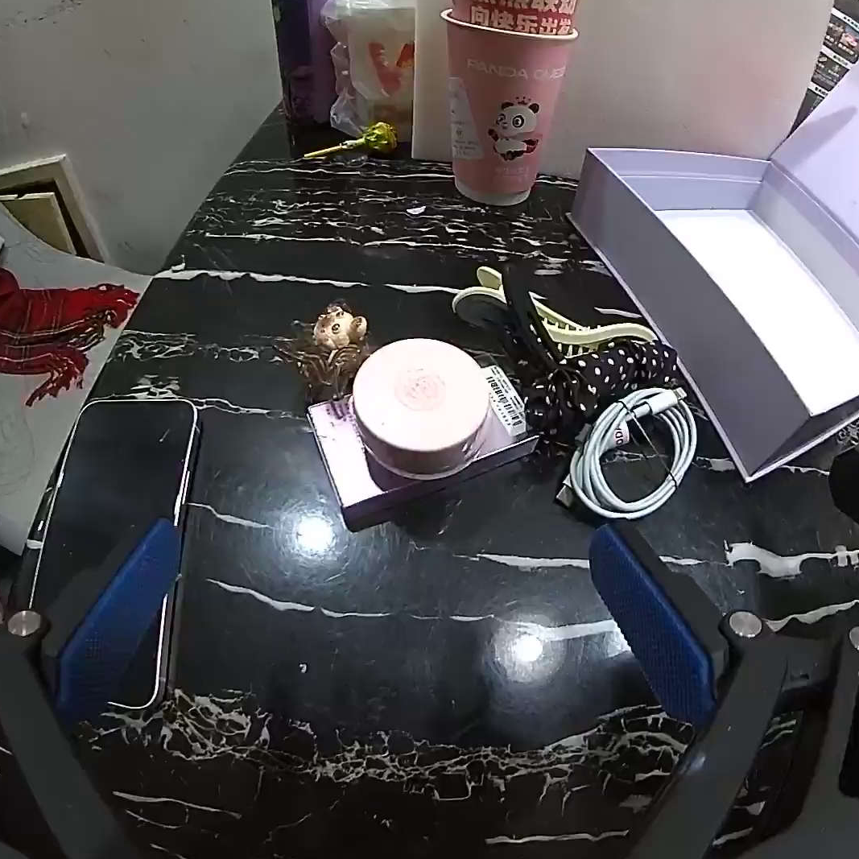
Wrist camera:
**Which object, the phone or the pink compact at (419, 394), has more distance to the camera? Use a full sentence.**
Given the phone and the pink compact at (419, 394), the farther one from the lens is the pink compact.

**What is the distance between the pink compact at (419, 394) and the phone at (106, 572), measured point to point, in inches? Use a full sentence.**
The 3D distance between the pink compact at (419, 394) and the phone at (106, 572) comes to 4.8 inches.

**Not the length, the width: how wide is the pink compact at (419, 394), in inches? Tell me briefly.**
Measured across, the pink compact at (419, 394) comes to 1.9 inches.

